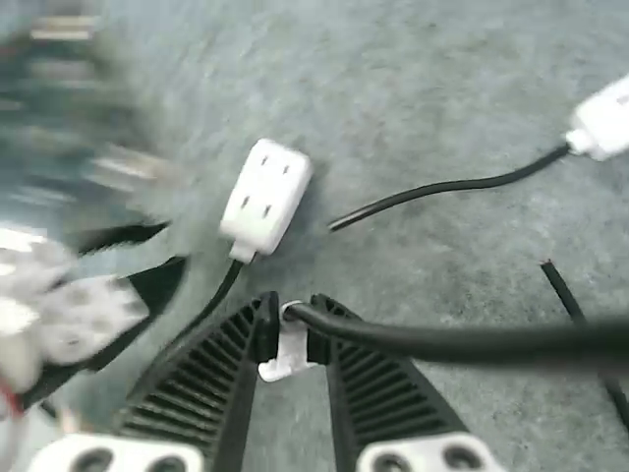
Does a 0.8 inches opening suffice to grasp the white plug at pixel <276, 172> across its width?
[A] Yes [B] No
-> [B]
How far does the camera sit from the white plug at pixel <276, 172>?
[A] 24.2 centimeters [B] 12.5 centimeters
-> [A]
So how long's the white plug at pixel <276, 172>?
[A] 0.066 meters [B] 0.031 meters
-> [A]
